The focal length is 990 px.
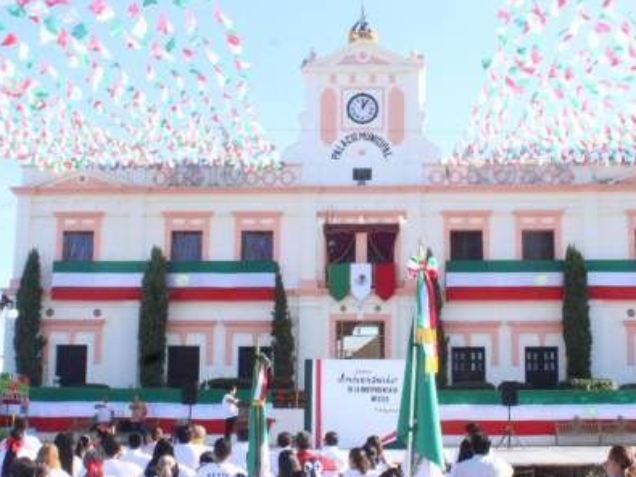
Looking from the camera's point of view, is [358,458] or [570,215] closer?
[358,458]

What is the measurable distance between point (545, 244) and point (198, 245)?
11.5 metres

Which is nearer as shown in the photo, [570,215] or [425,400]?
[425,400]

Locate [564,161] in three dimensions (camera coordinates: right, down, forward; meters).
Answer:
(8.16, -2.53, 32.39)

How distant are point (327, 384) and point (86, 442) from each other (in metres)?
8.67

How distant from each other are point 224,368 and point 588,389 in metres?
11.5

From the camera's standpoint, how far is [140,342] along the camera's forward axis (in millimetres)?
31848

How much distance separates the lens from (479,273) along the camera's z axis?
31796 mm

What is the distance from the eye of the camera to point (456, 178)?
107 feet

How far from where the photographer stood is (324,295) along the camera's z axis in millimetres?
32141

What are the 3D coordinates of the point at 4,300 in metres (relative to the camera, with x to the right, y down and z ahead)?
(-8.60, 1.71, 27.45)

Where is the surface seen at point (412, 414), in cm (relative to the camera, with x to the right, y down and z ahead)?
(70, 129, 716)

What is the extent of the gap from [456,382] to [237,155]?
32.9ft

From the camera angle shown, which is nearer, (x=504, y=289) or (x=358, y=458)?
(x=358, y=458)

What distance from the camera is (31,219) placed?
1325 inches

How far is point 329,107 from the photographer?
109 ft

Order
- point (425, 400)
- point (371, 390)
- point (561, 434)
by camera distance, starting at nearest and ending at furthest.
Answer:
1. point (425, 400)
2. point (371, 390)
3. point (561, 434)

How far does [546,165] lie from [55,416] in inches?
683

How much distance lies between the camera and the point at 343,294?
103ft

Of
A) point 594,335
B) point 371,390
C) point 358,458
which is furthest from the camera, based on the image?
point 594,335

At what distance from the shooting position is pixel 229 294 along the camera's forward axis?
3239cm

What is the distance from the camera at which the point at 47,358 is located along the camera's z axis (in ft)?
107

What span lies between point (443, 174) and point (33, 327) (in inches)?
562
